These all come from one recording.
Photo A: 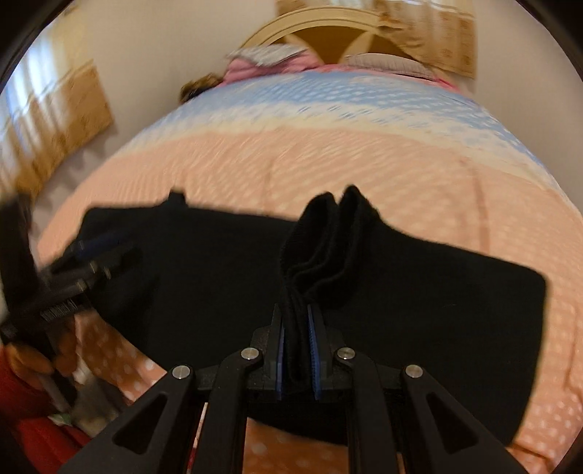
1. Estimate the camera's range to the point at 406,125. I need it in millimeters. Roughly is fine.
about 418 mm
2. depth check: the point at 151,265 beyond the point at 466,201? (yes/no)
no
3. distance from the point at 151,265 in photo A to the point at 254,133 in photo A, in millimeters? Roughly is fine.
about 389 mm
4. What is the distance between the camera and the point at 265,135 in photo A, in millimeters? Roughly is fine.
about 438 mm
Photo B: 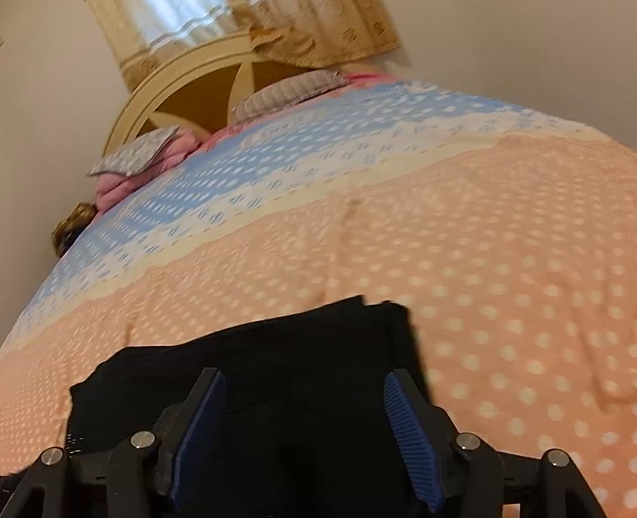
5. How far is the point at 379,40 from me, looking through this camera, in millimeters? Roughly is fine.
about 1557 mm
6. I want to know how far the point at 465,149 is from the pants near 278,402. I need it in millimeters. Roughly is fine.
about 423 mm
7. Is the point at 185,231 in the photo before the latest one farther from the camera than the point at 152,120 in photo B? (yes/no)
no
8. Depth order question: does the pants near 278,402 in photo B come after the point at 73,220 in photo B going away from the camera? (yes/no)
no
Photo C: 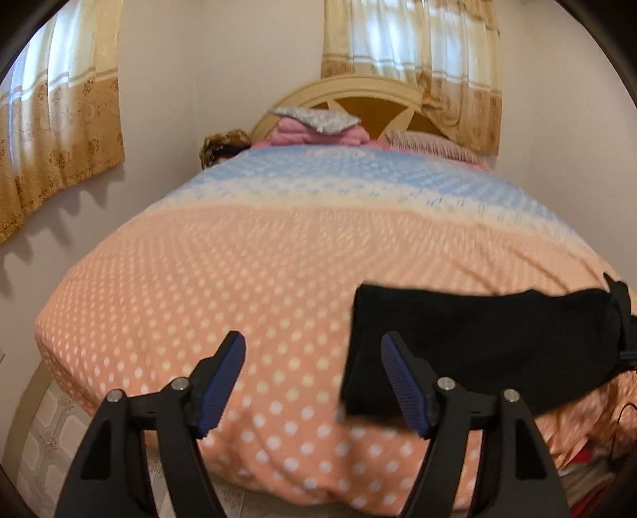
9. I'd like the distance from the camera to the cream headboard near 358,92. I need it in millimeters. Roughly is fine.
about 1408 mm
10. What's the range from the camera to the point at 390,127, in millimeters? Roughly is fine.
about 1531 mm
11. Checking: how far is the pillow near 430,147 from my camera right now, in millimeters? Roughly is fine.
about 1328 mm
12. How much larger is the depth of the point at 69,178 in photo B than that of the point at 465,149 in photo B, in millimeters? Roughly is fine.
about 1259 mm
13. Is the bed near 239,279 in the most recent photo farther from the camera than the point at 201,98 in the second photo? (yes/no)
no
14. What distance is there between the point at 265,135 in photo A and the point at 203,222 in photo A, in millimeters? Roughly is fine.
about 317 mm
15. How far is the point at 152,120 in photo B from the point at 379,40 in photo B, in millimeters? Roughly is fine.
about 1370 mm
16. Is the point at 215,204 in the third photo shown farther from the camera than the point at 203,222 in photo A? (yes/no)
yes
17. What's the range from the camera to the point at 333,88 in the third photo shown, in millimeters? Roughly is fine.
about 1415 mm
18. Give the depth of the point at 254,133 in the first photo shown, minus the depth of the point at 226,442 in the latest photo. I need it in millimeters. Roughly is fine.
315 mm
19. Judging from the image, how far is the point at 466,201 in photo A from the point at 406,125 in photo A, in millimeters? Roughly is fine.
about 299 mm
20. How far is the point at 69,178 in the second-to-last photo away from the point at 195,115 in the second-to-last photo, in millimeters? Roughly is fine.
about 978 mm
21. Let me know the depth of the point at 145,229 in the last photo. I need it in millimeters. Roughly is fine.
about 411 mm
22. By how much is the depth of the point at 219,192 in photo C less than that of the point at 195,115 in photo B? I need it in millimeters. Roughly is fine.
1080 mm
